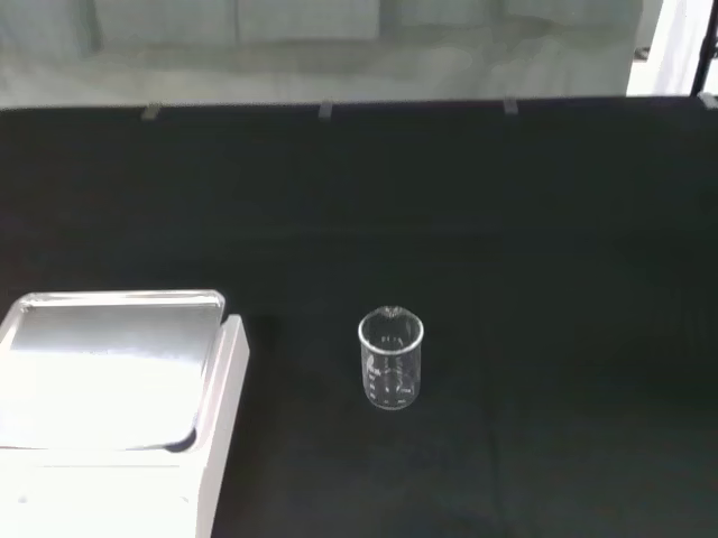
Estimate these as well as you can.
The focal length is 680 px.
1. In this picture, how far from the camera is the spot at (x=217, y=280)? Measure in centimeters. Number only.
72.5
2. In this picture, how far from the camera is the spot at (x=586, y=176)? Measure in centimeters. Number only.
84.8
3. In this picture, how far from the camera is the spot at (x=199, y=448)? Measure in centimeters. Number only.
50.2
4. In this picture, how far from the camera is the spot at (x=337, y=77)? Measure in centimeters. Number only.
130.2
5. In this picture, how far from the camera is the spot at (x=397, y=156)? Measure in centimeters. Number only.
89.9
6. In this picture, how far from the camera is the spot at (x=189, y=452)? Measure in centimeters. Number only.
49.8
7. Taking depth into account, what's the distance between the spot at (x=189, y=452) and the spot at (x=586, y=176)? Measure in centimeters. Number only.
58.7
